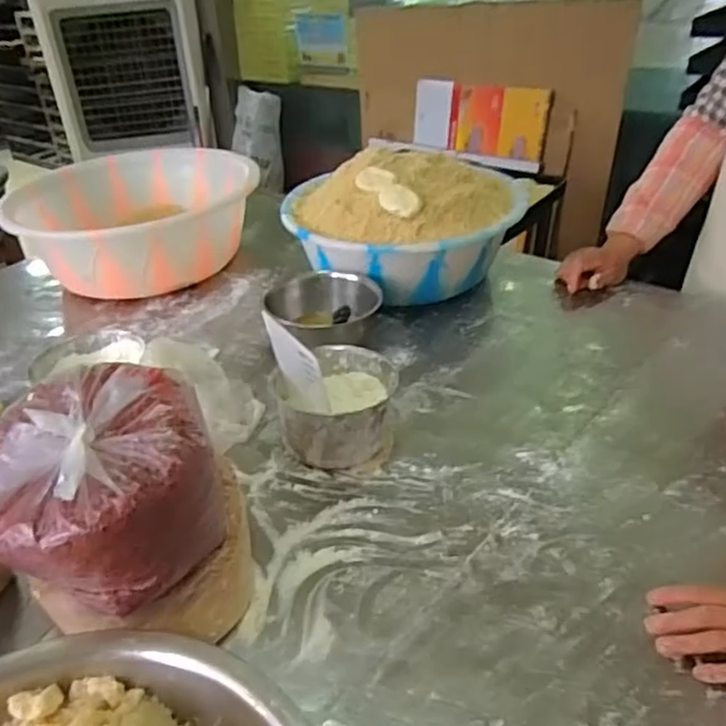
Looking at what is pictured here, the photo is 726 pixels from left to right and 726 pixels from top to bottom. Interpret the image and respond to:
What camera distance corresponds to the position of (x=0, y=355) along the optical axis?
1.004m

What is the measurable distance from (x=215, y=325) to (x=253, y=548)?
0.502 m

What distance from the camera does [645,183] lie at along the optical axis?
3.843 ft

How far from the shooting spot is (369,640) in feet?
1.851

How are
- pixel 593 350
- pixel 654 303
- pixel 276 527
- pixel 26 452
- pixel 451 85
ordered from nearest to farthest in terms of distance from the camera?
pixel 26 452 → pixel 276 527 → pixel 593 350 → pixel 654 303 → pixel 451 85

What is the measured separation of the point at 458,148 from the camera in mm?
2746

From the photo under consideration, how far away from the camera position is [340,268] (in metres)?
1.038

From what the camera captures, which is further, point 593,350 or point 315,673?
point 593,350

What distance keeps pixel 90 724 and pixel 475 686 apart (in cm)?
31.7

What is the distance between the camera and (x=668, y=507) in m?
0.704

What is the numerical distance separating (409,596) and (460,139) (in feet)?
7.967

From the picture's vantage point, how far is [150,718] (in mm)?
442

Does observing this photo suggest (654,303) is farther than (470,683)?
Yes

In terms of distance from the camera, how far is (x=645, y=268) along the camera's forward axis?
2.237m

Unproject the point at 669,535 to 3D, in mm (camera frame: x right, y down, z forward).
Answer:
(317, 182, 672)

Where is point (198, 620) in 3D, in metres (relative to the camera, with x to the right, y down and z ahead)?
(-0.150, 0.235, 0.541)

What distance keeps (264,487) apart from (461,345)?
1.350 feet

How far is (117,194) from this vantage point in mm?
1405

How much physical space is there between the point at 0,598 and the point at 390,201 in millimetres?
762

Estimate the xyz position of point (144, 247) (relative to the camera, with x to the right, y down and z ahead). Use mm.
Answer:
(-377, -194, 1086)

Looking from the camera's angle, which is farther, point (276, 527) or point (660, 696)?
point (276, 527)

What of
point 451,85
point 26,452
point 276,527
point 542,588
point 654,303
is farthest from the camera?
point 451,85

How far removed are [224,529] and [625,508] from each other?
43.7 cm
